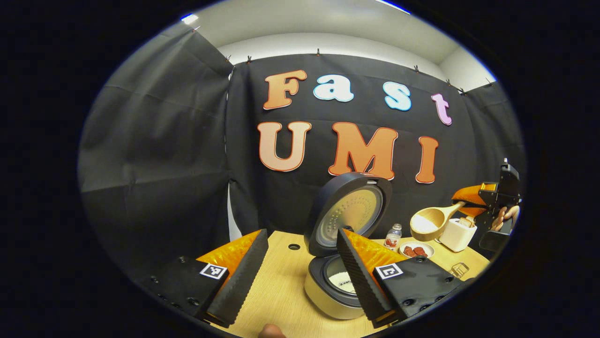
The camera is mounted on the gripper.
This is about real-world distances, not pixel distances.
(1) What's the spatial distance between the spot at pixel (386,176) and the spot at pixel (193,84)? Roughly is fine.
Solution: Approximately 1.23 m.
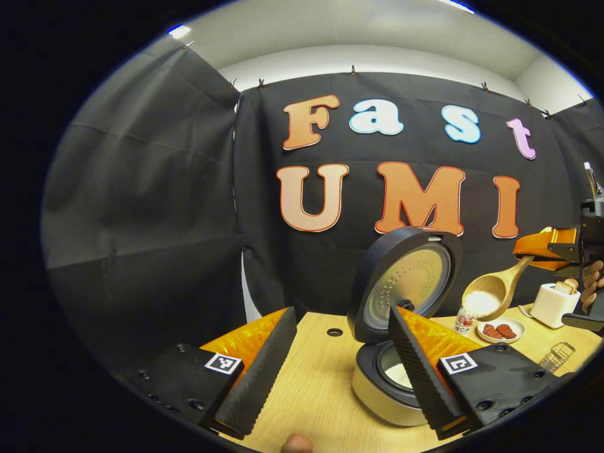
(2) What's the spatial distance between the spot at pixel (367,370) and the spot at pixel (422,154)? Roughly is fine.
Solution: Approximately 0.81 m.
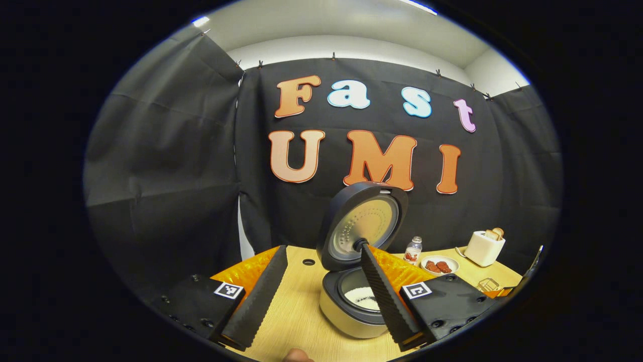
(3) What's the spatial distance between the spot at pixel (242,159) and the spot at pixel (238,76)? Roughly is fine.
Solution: Approximately 0.77 m.
